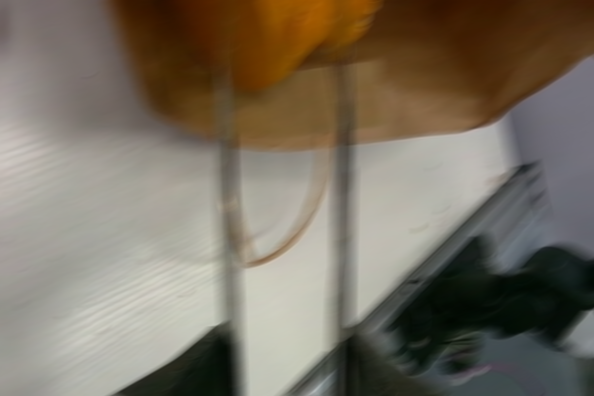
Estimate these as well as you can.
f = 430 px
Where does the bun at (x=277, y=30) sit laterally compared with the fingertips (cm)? 1.0 cm to the left.
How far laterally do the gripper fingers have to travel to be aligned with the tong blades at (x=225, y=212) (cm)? 5.5 cm to the left.
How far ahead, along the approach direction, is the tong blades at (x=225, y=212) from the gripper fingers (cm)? Around 14.7 cm.
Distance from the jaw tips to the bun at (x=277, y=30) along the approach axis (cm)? Around 14.3 cm.
